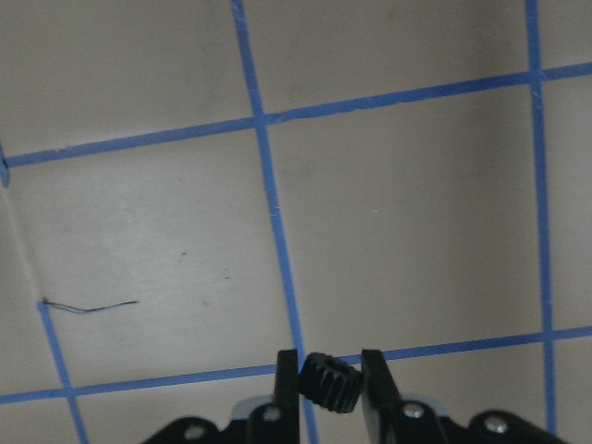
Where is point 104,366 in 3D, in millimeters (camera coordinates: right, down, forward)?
(-199, 149, 441)

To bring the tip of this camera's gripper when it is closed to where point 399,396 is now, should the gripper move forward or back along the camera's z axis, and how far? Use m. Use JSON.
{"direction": "back", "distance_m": 0.037}

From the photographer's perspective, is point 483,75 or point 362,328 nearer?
point 483,75

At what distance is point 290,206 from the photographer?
1.298ft

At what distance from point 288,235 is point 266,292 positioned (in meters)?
0.06

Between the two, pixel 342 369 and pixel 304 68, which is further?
pixel 304 68

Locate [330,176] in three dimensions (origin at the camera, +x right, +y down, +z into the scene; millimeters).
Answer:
(30, -41, 388)

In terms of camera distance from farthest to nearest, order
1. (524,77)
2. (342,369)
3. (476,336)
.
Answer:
(476,336)
(524,77)
(342,369)

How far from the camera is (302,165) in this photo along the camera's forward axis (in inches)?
15.23

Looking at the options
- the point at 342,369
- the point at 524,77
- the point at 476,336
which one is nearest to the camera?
the point at 342,369

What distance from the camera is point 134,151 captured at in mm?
391

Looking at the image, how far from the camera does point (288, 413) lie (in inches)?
4.47

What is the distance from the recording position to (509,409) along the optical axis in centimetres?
43.1

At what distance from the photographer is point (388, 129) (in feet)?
1.24

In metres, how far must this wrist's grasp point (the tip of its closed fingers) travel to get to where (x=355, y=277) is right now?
0.25

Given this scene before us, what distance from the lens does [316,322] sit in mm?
420

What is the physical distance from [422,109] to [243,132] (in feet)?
0.52

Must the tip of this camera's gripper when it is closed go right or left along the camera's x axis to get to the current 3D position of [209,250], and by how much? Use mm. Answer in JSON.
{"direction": "left", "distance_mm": 96}

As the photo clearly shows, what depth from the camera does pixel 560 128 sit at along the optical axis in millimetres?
370

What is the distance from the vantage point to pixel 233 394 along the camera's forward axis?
17.39 inches

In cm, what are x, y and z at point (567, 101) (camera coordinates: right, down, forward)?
(23.0, -10.3, 36.5)

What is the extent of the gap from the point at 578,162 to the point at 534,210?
0.180ft

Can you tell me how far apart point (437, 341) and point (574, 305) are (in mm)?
131

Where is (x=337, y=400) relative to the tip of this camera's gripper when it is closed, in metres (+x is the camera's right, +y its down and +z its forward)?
(0.002, 0.003, -0.013)

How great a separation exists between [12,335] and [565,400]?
1.844 ft

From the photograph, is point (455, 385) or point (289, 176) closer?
point (289, 176)

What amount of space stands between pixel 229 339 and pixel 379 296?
6.06 inches
